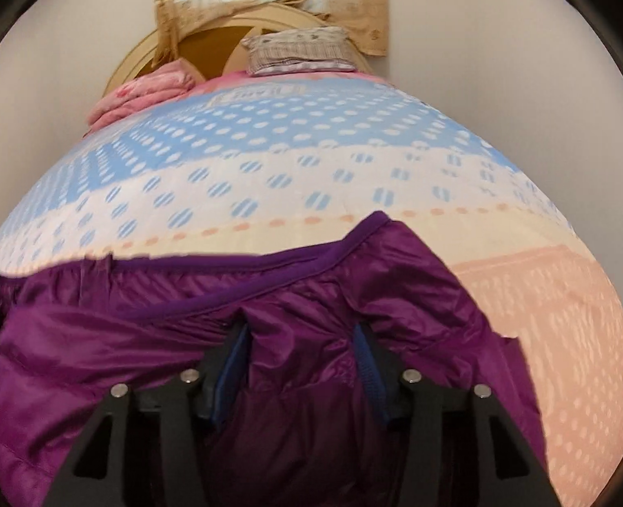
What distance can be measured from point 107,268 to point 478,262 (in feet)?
1.03

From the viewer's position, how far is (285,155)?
31.5cm

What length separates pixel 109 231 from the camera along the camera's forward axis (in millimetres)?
225

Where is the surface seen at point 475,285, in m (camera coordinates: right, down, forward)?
(0.130, 0.023, 0.165)

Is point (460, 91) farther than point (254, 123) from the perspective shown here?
Yes

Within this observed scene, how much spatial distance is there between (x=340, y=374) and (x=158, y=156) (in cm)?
43.6

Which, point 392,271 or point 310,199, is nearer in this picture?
point 392,271

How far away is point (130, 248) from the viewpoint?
205 mm

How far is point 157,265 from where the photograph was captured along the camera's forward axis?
0.16 m

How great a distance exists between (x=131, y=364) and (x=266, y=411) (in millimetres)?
88

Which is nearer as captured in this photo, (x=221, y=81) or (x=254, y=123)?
(x=254, y=123)

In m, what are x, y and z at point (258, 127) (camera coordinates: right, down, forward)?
(-0.093, -0.230, 0.407)

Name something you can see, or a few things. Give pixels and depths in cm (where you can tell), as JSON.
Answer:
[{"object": "rounded headboard", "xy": [210, 39]}, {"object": "jacket", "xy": [116, 345], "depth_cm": 11.7}]

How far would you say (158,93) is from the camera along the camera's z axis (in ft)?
2.74

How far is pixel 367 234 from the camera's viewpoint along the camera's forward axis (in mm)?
168

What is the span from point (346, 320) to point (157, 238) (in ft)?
0.64

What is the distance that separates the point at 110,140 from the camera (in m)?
0.53

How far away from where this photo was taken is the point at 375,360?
83mm
